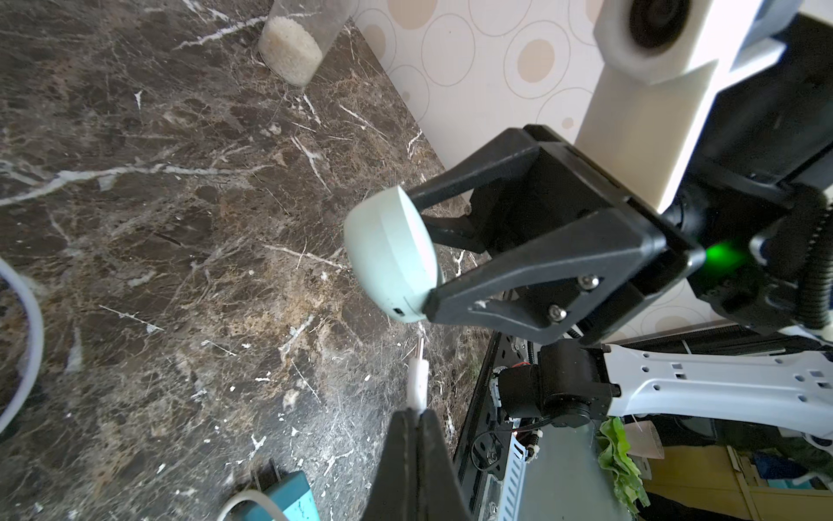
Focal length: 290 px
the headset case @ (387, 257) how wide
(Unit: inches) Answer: 1.2
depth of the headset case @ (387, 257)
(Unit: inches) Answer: 3.9
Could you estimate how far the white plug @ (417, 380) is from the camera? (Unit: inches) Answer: 3.9
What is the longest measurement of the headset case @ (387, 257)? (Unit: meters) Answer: 0.048
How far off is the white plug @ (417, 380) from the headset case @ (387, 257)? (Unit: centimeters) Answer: 4.0
